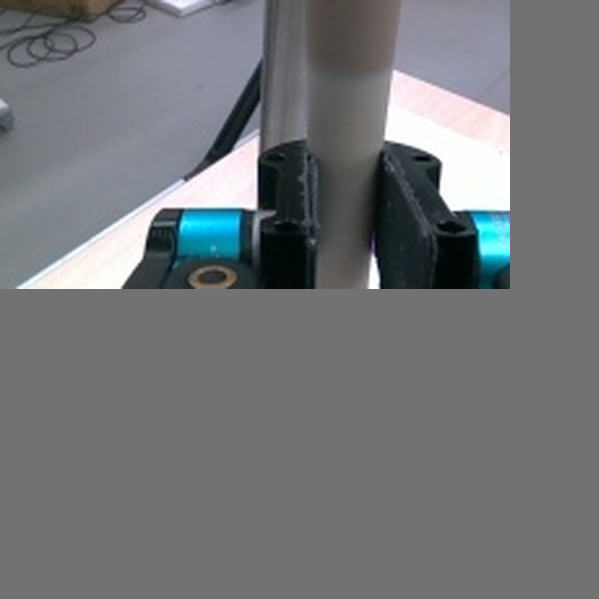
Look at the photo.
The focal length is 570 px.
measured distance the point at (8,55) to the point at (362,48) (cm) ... 203
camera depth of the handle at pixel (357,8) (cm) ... 8
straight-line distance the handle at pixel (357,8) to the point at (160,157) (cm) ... 147
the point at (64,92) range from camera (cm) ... 177
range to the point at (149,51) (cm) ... 199
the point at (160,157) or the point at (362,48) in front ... point at (362,48)
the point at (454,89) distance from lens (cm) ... 185
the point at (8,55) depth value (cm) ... 193
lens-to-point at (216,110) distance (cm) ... 171
